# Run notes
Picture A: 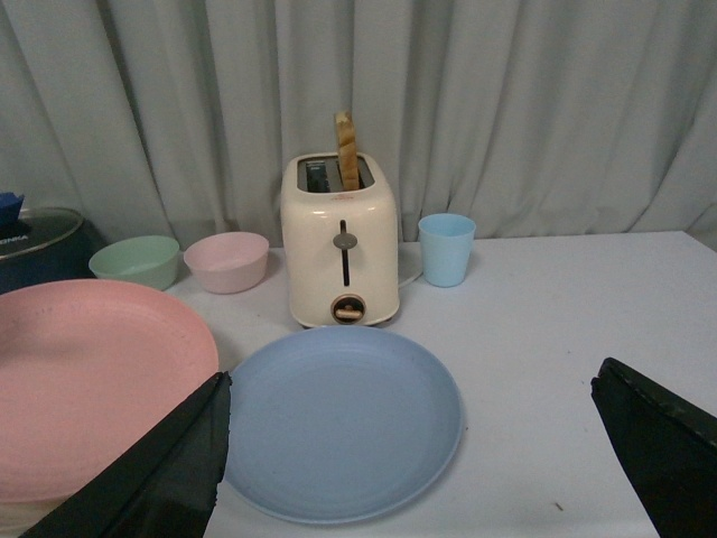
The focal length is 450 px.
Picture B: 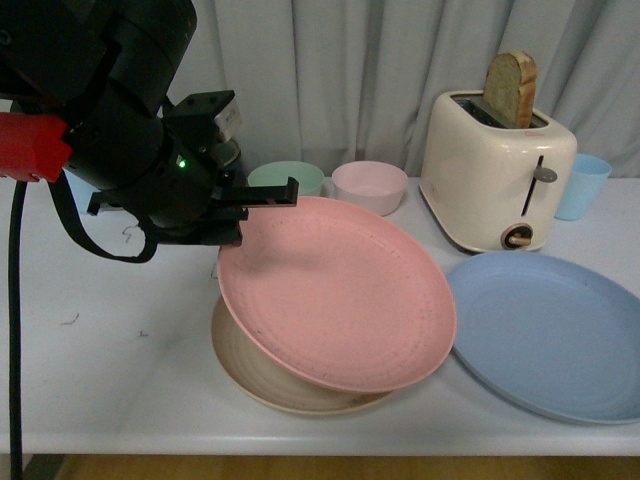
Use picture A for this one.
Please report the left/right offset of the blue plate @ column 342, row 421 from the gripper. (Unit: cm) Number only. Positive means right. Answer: -2.4
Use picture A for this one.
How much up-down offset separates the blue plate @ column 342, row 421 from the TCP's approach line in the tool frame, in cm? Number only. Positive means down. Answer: 25.4
